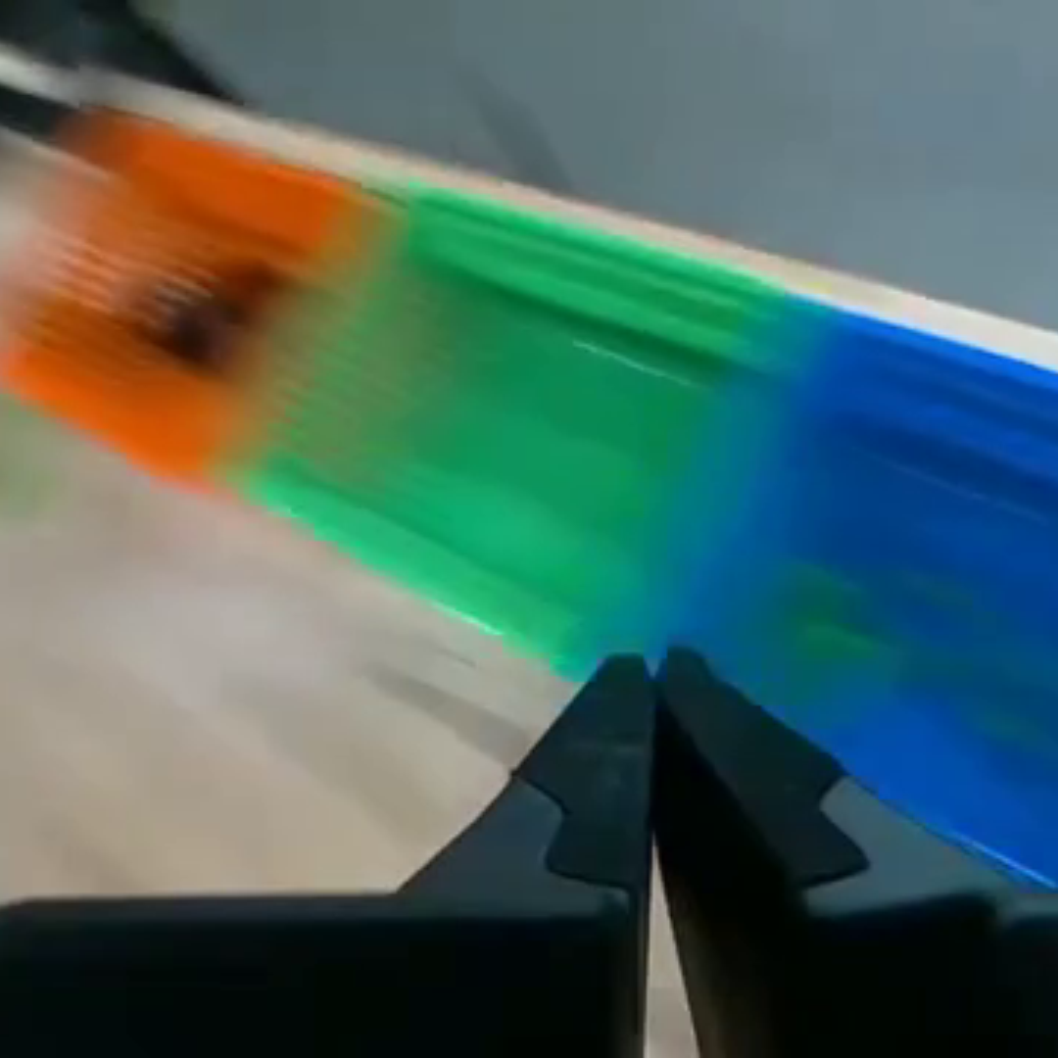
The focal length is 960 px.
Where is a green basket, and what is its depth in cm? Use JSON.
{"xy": [512, 371], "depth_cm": 33.6}
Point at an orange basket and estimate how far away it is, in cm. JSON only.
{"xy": [201, 230], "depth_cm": 40.9}
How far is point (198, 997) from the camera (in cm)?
3.7
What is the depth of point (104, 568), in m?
0.39
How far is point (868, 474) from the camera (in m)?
0.27
